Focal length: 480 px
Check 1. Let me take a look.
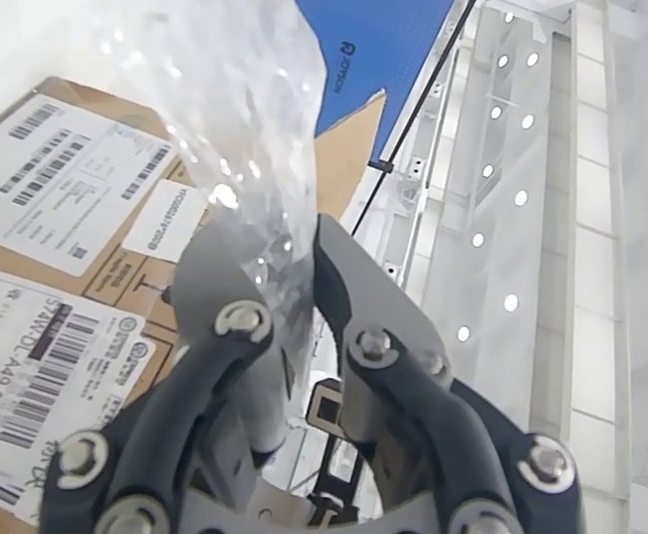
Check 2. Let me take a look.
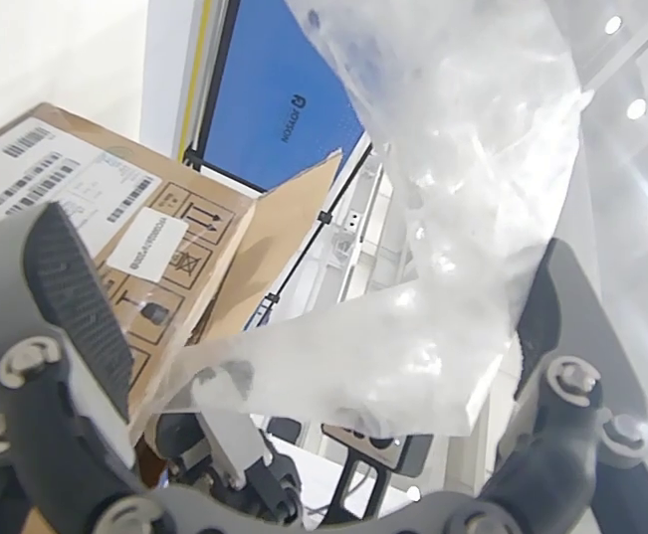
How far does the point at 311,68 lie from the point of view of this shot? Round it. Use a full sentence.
The point at 311,68 appears at a camera distance of 253 cm.
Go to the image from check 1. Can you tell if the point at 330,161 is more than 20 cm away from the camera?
yes
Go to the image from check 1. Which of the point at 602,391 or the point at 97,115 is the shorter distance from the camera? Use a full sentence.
Between the point at 602,391 and the point at 97,115, the one closer to the camera is the point at 97,115.
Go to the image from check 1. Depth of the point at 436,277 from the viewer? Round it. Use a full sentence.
The z-distance from the camera to the point at 436,277 is 741 cm.
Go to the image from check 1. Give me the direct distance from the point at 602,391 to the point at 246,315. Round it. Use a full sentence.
The distance of the point at 602,391 from the point at 246,315 is about 644 cm.
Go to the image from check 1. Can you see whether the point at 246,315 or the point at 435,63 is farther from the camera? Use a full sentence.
Of the point at 246,315 and the point at 435,63, the camera is farther from the point at 435,63.
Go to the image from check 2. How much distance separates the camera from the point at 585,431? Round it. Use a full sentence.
The point at 585,431 appears at a camera distance of 8 cm.
